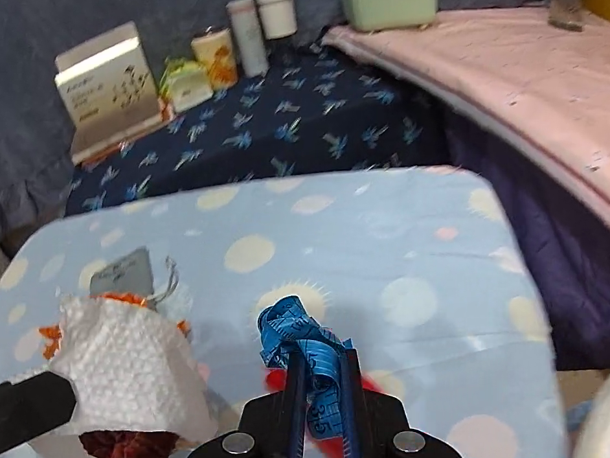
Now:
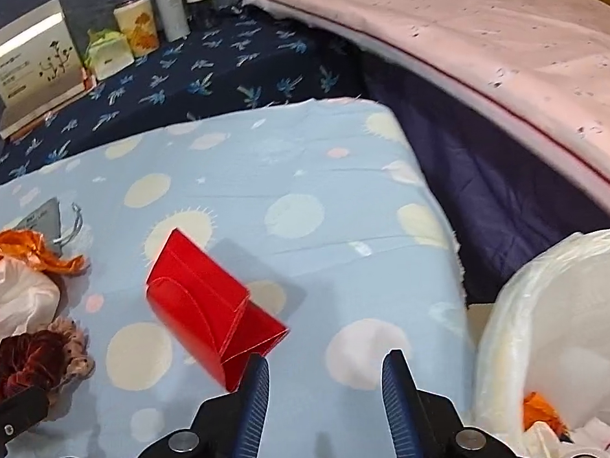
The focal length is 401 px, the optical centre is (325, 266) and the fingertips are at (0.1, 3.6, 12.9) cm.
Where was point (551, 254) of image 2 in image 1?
out of view
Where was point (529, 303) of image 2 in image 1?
out of view
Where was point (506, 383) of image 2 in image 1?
out of view
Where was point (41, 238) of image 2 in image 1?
[143, 303]
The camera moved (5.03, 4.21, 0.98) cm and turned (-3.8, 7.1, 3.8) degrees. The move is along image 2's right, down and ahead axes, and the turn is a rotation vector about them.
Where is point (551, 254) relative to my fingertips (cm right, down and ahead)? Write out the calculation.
In image 1: out of view, so can't triangulate
Depth ≈ 21.9 cm
Right of the camera ≈ 14.0 cm
Down from the camera ≈ -0.7 cm
From the fingertips = (right, down, depth) - fingertips = (14.0, -0.7, 21.9) - (0.1, 3.6, 12.9) = (13.9, -4.3, 9.0) cm
Would the fingertips close on that exact spot? no
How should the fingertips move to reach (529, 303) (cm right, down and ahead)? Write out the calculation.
In image 1: out of view, so can't triangulate
Depth ≈ 20.0 cm
Right of the camera ≈ 11.3 cm
Down from the camera ≈ 2.0 cm
From the fingertips = (right, down, depth) - fingertips = (11.3, 2.0, 20.0) - (0.1, 3.6, 12.9) = (11.2, -1.6, 7.1) cm
Would the fingertips close on that exact spot? no
